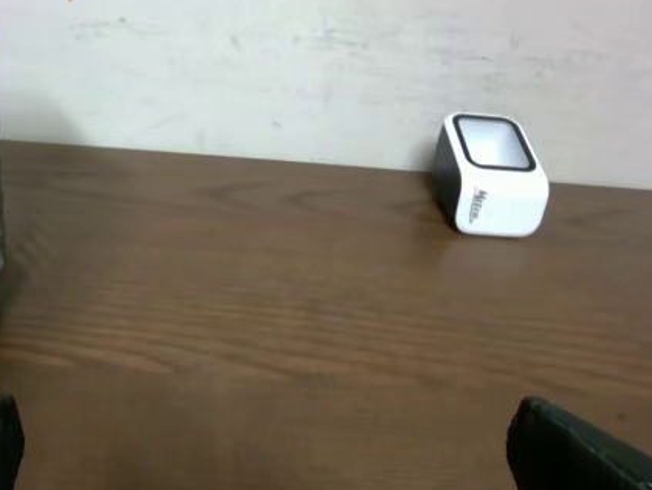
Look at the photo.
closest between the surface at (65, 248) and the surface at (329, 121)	The surface at (65, 248)
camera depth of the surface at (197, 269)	40.6 centimeters
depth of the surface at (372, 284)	42.3 centimeters
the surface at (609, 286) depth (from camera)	47.4 centimeters
